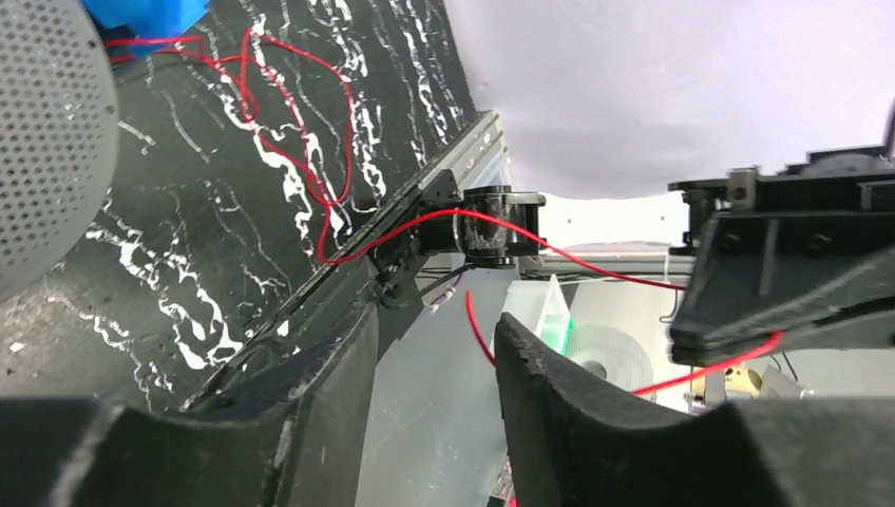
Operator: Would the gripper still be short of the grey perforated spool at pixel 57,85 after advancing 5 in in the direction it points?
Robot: No.
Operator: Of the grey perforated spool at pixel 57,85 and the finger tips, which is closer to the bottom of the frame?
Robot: The finger tips.
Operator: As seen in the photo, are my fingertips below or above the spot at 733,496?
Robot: Above.
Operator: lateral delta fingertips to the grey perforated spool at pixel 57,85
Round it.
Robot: 7 in left.
